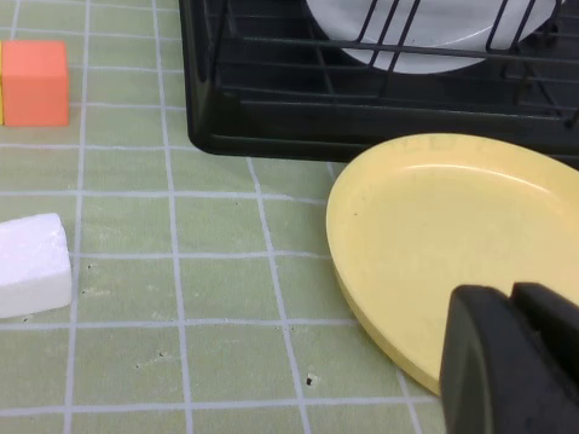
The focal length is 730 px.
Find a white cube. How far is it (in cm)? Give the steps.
Pixel: (28, 261)
Edges: (21, 219), (37, 312)
Apparent size = sqrt((37 - 21)**2 + (312 - 219)**2) = 94 px
Actual size ~ 4.5 cm
Distance from the camera = focal length * actual size / apparent size = 730 * 4.5 / 94 = 34.9 cm
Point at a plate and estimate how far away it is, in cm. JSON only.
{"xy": [434, 213], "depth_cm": 45.0}
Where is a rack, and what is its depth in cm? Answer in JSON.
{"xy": [276, 88], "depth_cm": 49.5}
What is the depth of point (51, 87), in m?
0.445
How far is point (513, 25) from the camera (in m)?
0.525
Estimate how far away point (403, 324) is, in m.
0.374
